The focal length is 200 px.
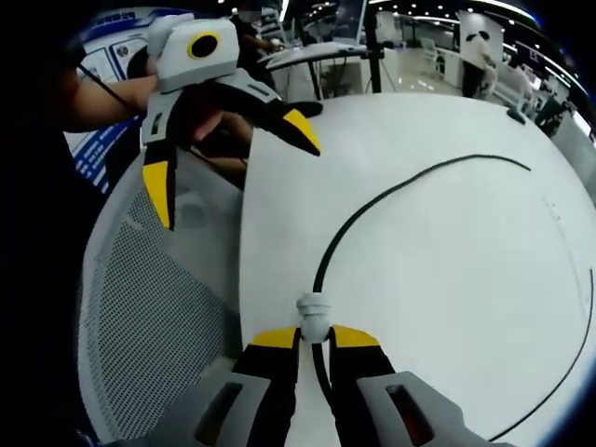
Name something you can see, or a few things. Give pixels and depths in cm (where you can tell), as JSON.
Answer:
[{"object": "white cable gland", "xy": [315, 315]}, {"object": "black cable", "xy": [345, 226]}, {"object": "table", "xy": [447, 279], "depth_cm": 17.0}]

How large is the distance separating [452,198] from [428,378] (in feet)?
0.747

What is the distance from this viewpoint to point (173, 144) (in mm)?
121

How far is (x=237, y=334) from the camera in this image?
0.208 meters

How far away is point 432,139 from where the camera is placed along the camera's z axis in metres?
0.293

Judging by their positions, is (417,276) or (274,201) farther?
(274,201)

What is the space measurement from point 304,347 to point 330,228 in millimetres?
138

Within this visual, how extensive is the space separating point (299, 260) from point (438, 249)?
0.533ft

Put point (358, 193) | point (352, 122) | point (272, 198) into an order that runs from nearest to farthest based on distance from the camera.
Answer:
point (358, 193)
point (272, 198)
point (352, 122)

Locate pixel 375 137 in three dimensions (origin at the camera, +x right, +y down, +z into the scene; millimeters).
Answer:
(126, -174, 318)

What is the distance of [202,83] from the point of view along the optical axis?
12.6 cm

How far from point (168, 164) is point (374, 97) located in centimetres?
53.2

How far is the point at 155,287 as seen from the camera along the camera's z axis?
0.172 metres

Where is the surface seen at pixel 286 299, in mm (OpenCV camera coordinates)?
(-22, 71, 200)

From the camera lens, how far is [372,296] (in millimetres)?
183

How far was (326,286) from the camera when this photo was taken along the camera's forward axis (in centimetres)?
19.9

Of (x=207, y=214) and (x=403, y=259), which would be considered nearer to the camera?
(x=403, y=259)

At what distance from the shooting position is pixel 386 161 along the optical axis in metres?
0.279
